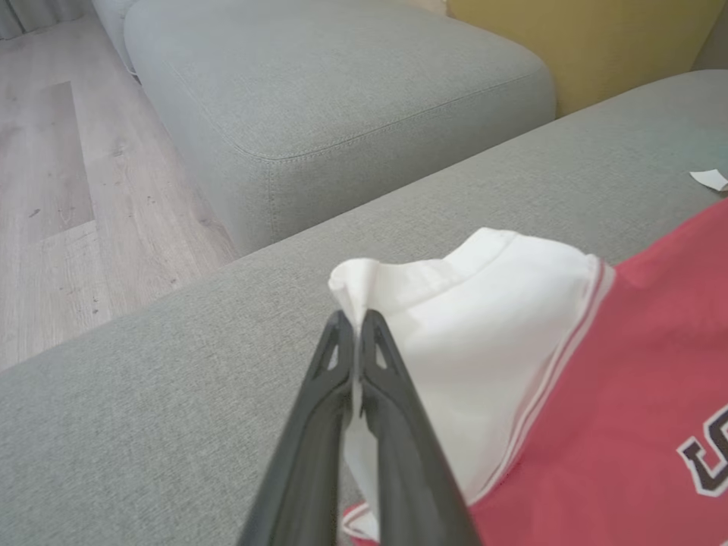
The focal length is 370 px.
Q: Now find how far the yellow cushion @ (582, 36) is from the spot at pixel (685, 23). Not visible? Then just say "N/A".
A: 0.174 metres.
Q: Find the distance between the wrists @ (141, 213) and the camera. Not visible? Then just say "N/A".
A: N/A
